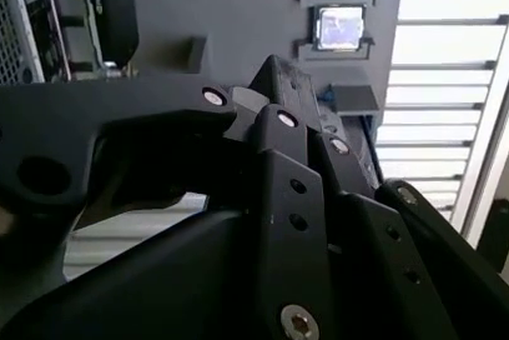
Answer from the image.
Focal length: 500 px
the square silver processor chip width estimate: 3.4 cm.
